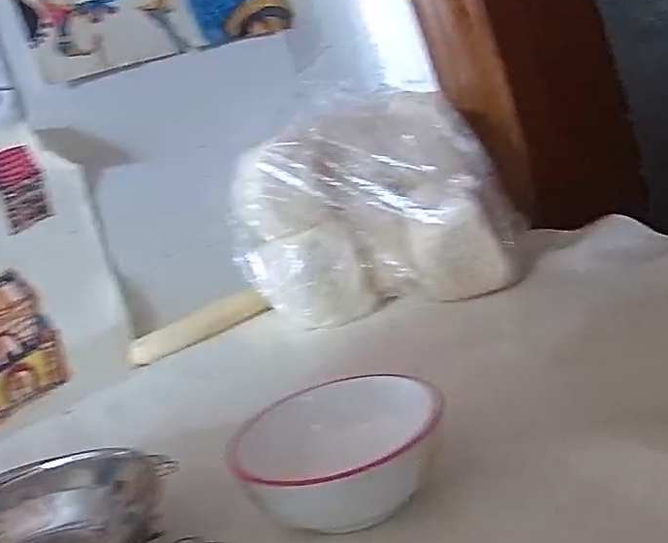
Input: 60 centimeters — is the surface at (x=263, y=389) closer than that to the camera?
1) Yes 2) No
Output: 1
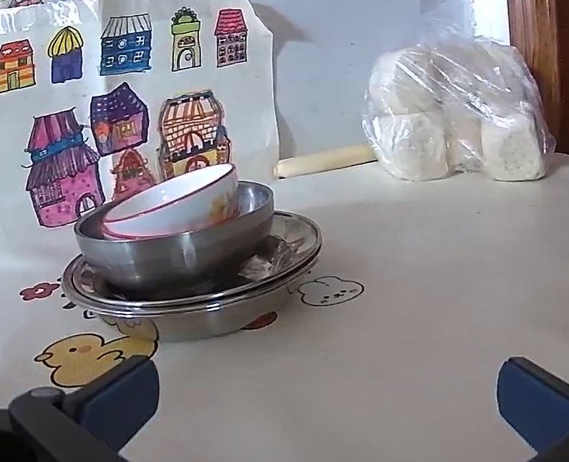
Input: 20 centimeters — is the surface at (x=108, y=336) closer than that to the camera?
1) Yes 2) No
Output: 2
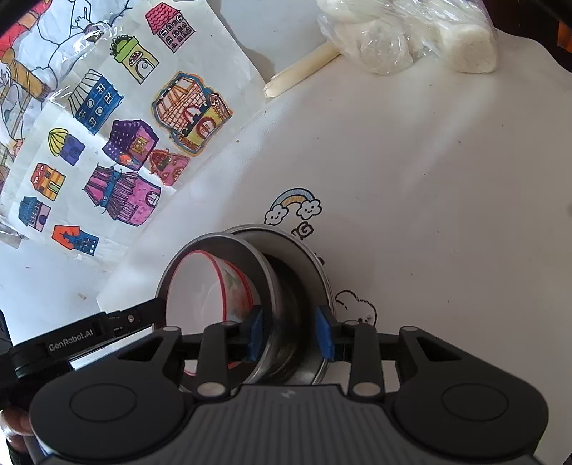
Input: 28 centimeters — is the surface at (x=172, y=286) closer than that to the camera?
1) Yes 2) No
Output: 1
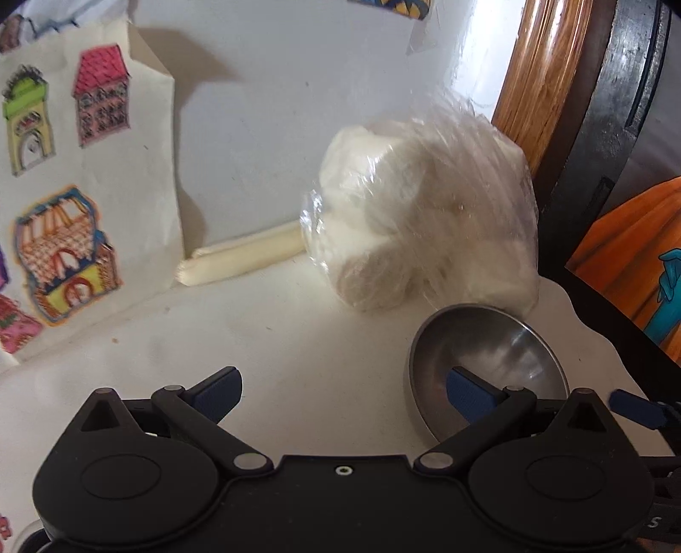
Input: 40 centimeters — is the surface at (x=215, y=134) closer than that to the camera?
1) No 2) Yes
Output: 2
